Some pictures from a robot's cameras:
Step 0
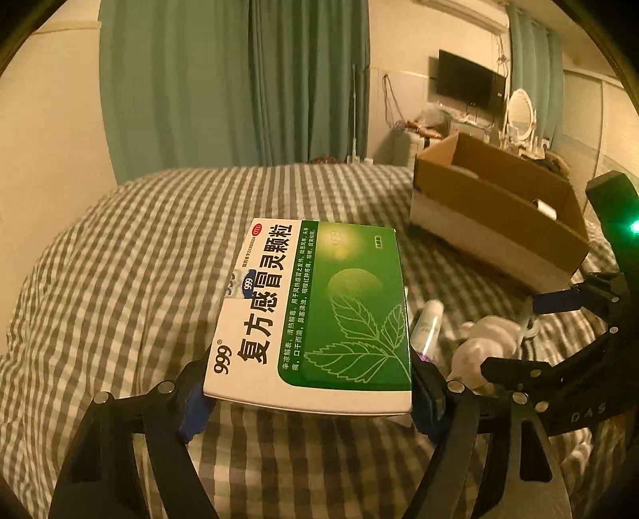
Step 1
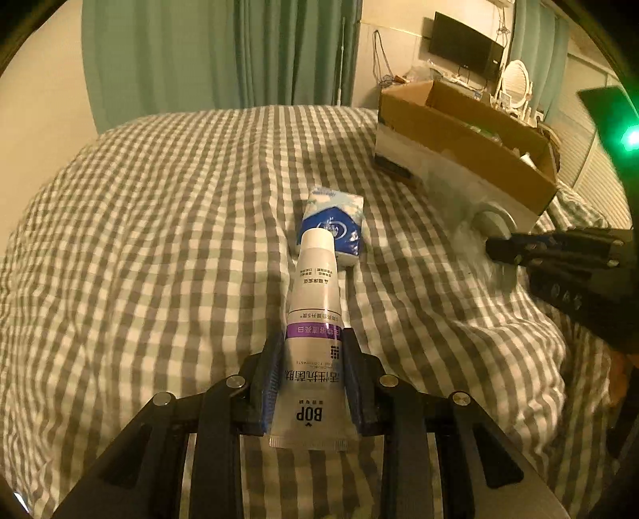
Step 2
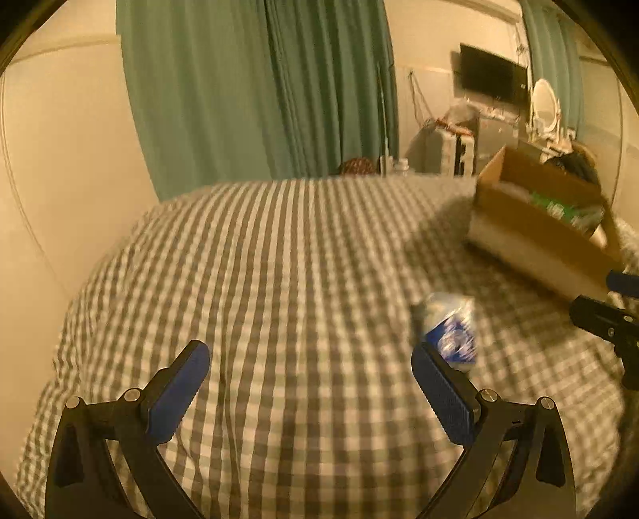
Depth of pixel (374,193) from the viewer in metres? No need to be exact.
Approximately 0.37 m.
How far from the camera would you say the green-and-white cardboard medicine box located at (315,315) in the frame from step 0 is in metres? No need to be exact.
Approximately 0.10 m.
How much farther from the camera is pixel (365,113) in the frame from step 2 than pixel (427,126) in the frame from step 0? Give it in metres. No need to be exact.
0.22 m.
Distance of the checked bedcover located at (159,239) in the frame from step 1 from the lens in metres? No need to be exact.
Approximately 0.18 m.
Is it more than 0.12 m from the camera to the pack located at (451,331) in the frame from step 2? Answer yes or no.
Yes.
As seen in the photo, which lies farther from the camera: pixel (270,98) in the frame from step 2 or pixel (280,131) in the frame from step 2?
Pixel (280,131) in the frame from step 2.
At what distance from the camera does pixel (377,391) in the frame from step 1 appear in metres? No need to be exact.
Approximately 0.08 m.
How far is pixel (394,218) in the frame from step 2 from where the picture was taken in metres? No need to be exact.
Approximately 0.32 m.
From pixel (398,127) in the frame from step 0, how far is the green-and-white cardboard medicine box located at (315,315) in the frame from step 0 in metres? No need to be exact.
Approximately 1.96 m.
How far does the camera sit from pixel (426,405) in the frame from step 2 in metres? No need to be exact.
Approximately 0.15 m.
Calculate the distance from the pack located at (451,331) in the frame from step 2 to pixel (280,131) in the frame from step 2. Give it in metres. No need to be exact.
Approximately 1.87 m.
